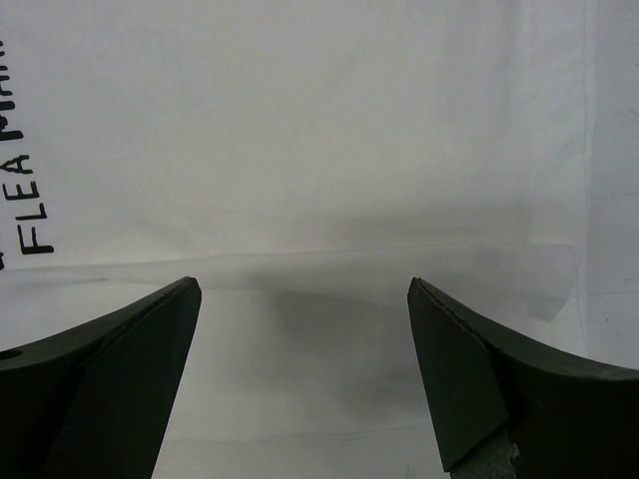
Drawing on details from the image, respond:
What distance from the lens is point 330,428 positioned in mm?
230

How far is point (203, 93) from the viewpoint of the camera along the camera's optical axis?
7.66 inches

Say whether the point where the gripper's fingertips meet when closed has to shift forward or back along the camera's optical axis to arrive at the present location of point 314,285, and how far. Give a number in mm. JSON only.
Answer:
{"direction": "forward", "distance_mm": 61}

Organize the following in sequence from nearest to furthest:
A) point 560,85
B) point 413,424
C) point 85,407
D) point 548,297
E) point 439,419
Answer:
point 85,407, point 439,419, point 560,85, point 548,297, point 413,424

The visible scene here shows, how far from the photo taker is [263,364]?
0.737 feet

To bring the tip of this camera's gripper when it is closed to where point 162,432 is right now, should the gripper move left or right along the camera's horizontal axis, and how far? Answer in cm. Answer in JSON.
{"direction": "left", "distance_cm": 4.2}

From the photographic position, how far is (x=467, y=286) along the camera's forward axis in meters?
0.20

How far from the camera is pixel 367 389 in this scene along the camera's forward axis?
221mm

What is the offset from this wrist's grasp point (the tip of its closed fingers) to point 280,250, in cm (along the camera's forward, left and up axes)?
(5.9, 1.5, 1.4)

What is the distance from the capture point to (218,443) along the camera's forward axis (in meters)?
0.24

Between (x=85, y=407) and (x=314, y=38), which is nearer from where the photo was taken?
(x=85, y=407)

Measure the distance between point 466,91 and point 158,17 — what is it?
0.501ft

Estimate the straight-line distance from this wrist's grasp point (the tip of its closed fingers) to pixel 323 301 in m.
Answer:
0.07

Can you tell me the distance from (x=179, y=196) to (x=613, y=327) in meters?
0.24

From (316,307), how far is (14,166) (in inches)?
7.24

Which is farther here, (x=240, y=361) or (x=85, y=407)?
(x=240, y=361)

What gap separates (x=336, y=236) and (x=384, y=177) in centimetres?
3.8

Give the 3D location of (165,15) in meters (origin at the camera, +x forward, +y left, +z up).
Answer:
(0.188, 0.075, 0.112)

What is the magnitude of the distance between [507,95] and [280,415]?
21.0cm

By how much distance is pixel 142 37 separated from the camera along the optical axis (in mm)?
191

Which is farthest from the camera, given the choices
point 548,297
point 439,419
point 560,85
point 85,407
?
point 548,297

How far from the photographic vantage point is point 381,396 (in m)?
0.22

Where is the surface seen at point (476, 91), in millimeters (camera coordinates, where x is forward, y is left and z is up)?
(181, -73, 72)

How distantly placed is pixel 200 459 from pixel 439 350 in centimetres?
20.1

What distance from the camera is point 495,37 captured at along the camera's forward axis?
175mm

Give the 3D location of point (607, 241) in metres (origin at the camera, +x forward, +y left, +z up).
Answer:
(0.190, -0.141, 0.002)

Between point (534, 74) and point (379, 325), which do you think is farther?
point (379, 325)
